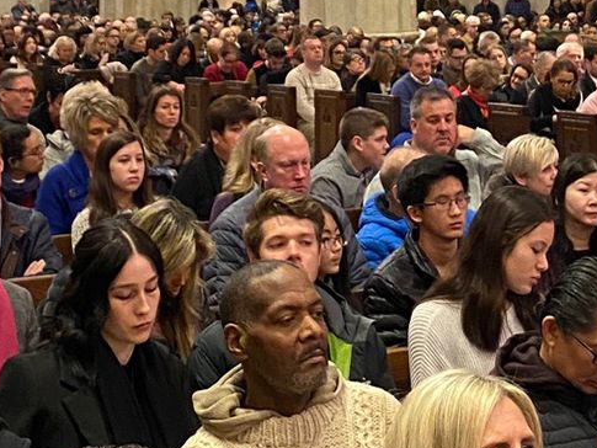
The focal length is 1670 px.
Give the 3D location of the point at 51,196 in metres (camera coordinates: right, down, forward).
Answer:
(-1.25, -0.14, 8.38)

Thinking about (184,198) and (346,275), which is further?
(184,198)

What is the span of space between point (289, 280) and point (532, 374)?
2.15 feet

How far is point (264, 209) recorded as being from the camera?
5.27 m

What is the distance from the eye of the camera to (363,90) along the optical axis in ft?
43.4

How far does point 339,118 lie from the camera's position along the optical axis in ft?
43.6

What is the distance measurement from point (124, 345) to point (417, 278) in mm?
1726

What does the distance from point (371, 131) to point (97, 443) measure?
14.1 feet

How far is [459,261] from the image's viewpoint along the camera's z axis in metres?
5.02

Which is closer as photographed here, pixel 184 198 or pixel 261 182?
pixel 261 182

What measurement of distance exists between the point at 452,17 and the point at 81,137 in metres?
14.6

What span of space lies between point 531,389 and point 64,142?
19.9 feet

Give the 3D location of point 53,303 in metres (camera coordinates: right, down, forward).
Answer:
(-0.63, 0.21, 4.31)

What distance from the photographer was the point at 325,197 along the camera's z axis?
7838 mm

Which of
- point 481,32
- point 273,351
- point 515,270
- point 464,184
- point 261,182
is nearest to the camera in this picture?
point 273,351

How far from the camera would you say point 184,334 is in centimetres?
481

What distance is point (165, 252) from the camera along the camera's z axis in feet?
16.0

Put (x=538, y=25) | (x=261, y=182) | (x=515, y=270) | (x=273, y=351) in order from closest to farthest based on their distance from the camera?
1. (x=273, y=351)
2. (x=515, y=270)
3. (x=261, y=182)
4. (x=538, y=25)

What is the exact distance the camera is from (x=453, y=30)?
695 inches

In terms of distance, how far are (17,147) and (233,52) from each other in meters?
8.12

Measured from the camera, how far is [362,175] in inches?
326

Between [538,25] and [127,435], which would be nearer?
[127,435]

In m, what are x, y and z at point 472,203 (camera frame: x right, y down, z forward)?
(0.92, -0.11, 8.82)
